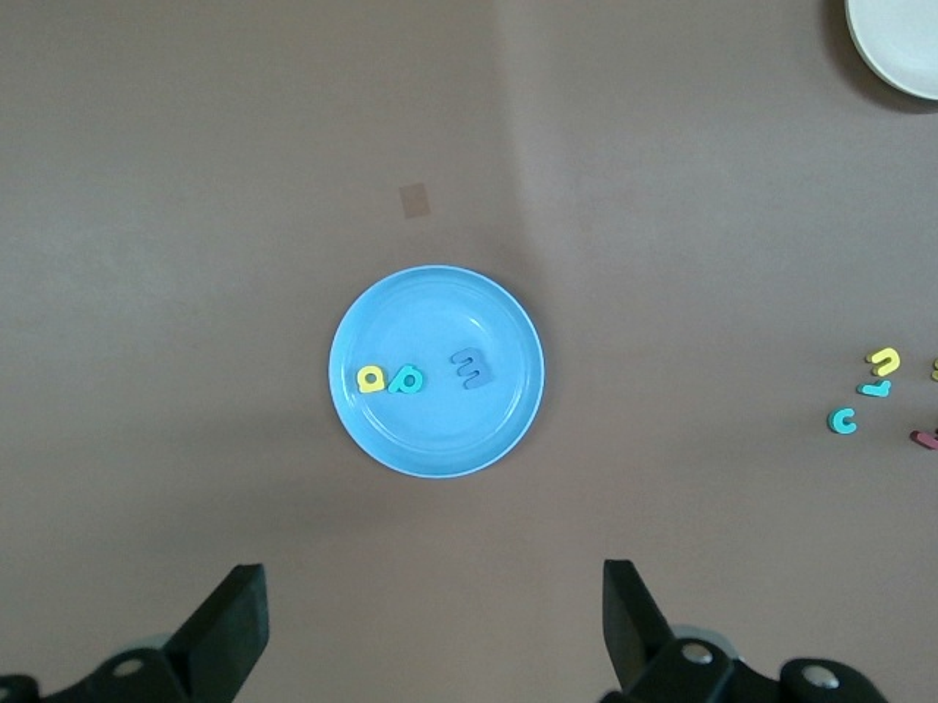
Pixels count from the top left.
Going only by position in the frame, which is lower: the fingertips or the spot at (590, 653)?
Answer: the spot at (590, 653)
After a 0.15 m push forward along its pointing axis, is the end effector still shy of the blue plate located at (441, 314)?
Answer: yes
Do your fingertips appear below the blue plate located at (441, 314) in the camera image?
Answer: yes
